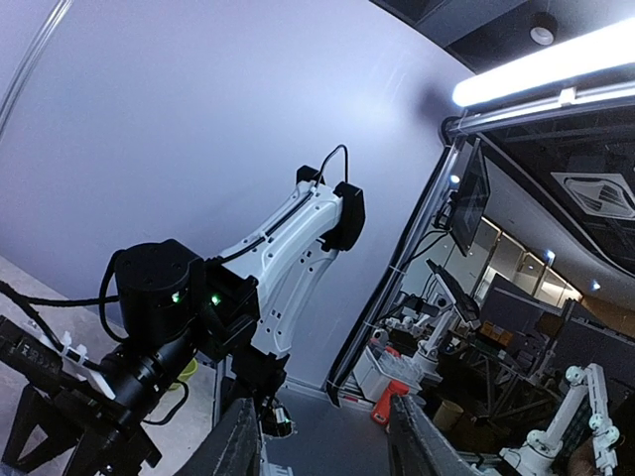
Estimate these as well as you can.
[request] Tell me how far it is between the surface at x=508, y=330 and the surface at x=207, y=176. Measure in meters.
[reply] The Euclidean distance from the surface at x=508, y=330 to the surface at x=207, y=176 measures 3.869 m.
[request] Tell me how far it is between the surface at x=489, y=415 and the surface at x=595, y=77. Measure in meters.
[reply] The Euclidean distance from the surface at x=489, y=415 to the surface at x=595, y=77 measures 3.457 m.
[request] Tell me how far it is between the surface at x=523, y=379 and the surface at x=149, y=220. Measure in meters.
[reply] The Euclidean distance from the surface at x=523, y=379 to the surface at x=149, y=220 measures 3.519 m.
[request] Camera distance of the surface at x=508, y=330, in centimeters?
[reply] Relative to the camera, the surface at x=508, y=330 sits at a depth of 350.8 cm.
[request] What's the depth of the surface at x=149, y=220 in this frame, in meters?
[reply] The distance between the lens and the surface at x=149, y=220 is 0.689 m.
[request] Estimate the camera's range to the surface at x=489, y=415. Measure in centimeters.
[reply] From the viewpoint of this photo, the surface at x=489, y=415 is 288.4 cm away.
